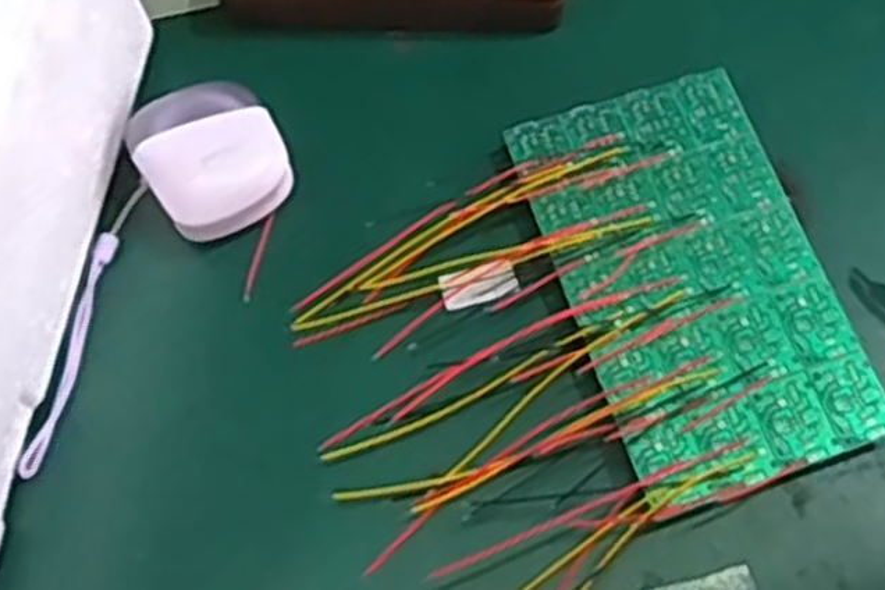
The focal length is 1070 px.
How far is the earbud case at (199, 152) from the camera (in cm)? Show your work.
Edges: (177, 90), (246, 227)
Physical span ~ 6.4 cm
Span in pixels = sqrt((246 - 177)**2 + (227 - 90)**2) = 153 px
Depth = focal length * physical span / span in pixels = 1070 * 6.4 / 153 = 44.8 cm
